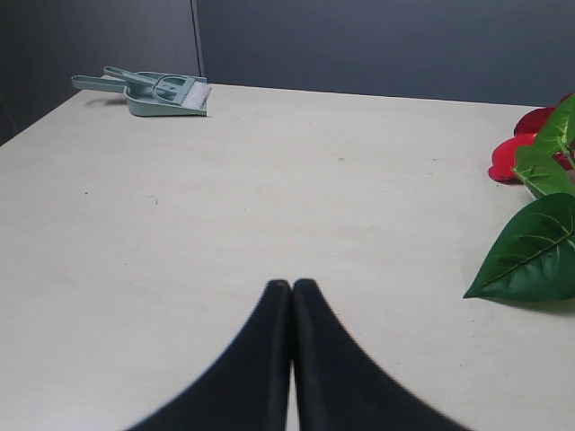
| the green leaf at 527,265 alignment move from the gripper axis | right: 178 mm, down: 93 mm |
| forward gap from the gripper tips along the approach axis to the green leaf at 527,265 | 192 mm |
